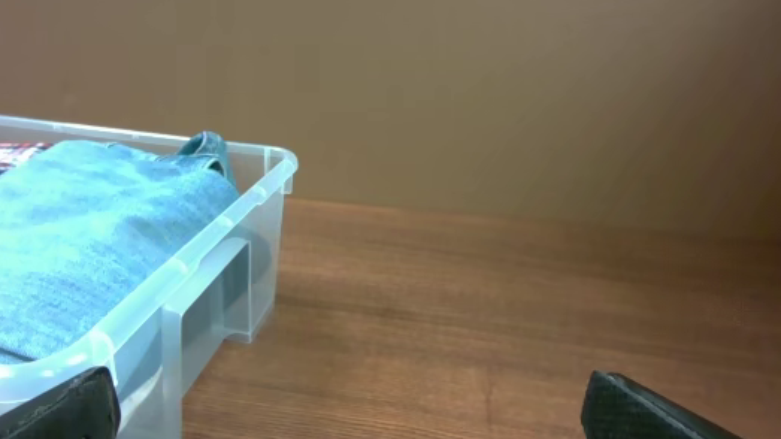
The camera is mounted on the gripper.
In this image, the blue garment seen at column 24, row 260 sits on the gripper's left.
Seen from the camera, the container seen at column 147, row 354 lies at a depth of 9 inches.
